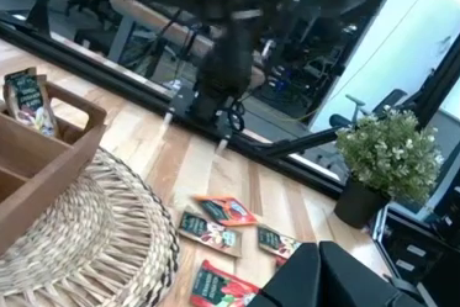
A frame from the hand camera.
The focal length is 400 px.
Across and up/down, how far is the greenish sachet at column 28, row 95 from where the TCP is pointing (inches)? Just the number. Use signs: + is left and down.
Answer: (10, -1)
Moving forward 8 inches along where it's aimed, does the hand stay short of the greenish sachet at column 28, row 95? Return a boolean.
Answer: True
